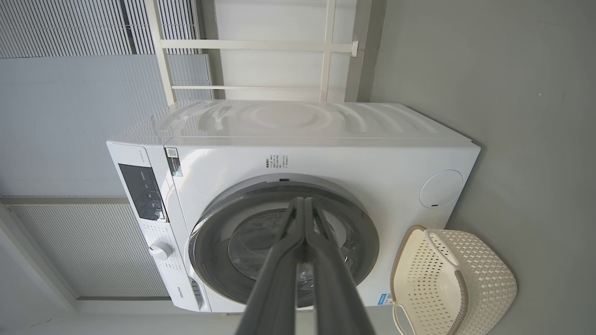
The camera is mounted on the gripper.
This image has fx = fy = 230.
| the spot at pixel (409, 165)–the spot at pixel (510, 34) distance (cm) | 32 |
| camera range to the spot at pixel (491, 186) (cm) | 48 |
| nearer the camera, the spot at pixel (450, 103) or the spot at pixel (495, 143) | spot at pixel (495, 143) |
| the spot at pixel (240, 249)/the spot at pixel (124, 76) farther from lens | spot at pixel (124, 76) |
| measured depth of the spot at pixel (409, 165) (cm) | 48 |
| the spot at pixel (510, 34) range from camera (cm) | 42 |
